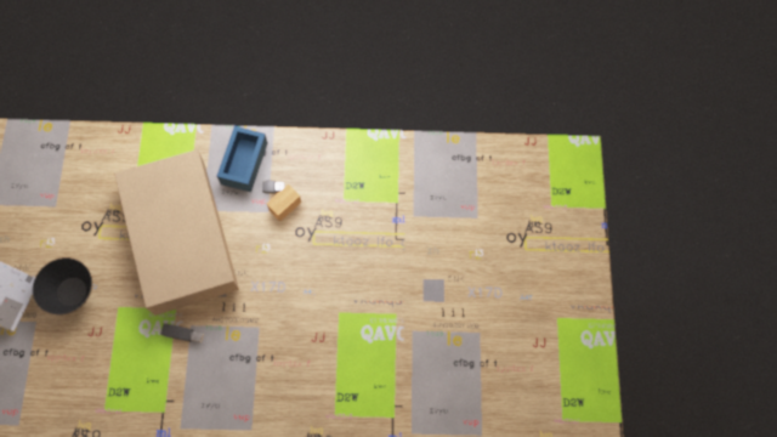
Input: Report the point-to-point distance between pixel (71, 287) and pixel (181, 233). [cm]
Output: 17.8 centimetres
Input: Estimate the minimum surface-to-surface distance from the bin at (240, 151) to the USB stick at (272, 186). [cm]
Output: 1.2 centimetres
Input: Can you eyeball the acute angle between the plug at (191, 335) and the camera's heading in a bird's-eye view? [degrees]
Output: 83°
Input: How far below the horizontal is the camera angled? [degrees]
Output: 71°
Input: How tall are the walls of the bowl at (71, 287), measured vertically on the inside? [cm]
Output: 3.5 centimetres
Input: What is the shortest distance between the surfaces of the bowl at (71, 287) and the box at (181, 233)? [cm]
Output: 6.3 centimetres
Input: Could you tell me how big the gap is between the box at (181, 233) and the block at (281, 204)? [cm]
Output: 7.0 centimetres
